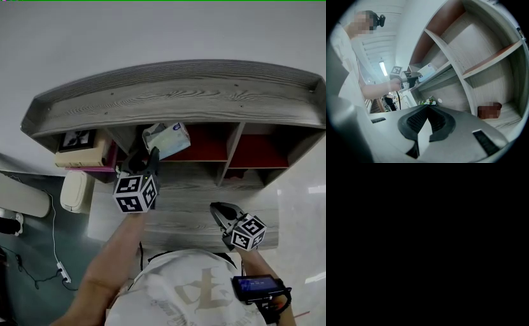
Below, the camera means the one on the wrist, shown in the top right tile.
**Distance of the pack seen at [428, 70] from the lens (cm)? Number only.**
31.5

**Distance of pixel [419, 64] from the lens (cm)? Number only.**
47.6

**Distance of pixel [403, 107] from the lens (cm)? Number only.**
132.5

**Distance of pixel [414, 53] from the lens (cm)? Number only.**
31.6

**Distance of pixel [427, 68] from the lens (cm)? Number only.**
32.2

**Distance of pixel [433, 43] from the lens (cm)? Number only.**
29.7

